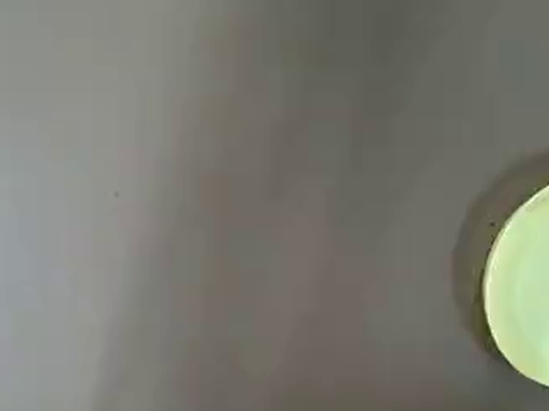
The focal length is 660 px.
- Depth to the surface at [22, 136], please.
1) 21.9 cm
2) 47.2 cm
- 2) 47.2 cm
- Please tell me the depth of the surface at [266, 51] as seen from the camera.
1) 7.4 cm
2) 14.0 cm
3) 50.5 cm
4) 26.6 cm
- 3) 50.5 cm
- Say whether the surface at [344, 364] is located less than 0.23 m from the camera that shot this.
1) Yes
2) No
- 2) No
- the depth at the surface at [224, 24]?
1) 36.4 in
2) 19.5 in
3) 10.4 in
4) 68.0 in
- 2) 19.5 in
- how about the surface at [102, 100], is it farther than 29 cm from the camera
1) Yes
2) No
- 1) Yes
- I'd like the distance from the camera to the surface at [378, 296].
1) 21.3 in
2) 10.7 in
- 1) 21.3 in
